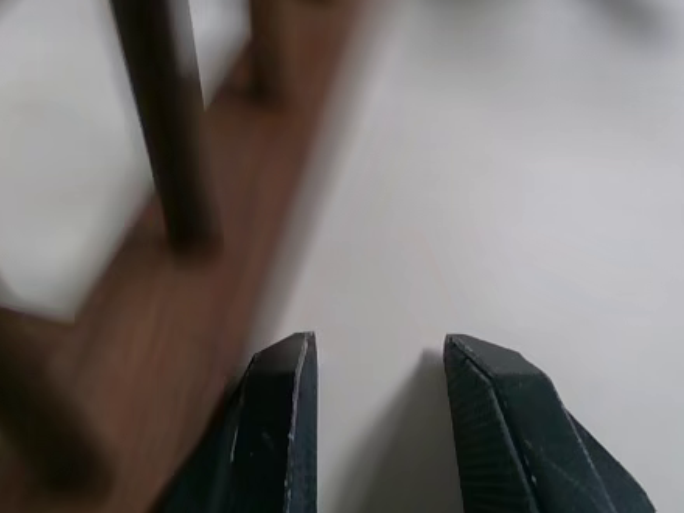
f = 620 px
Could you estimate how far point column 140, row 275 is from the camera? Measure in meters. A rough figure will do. Looks like 0.09 meters.
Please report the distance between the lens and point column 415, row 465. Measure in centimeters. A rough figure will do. Estimated at 9 centimeters.
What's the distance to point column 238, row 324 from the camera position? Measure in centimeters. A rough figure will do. It's roughly 9 centimeters from the lens.
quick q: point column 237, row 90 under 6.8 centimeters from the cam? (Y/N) N
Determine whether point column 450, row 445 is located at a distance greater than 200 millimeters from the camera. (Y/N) N
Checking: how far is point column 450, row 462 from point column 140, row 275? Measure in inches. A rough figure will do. It comes to 2 inches.
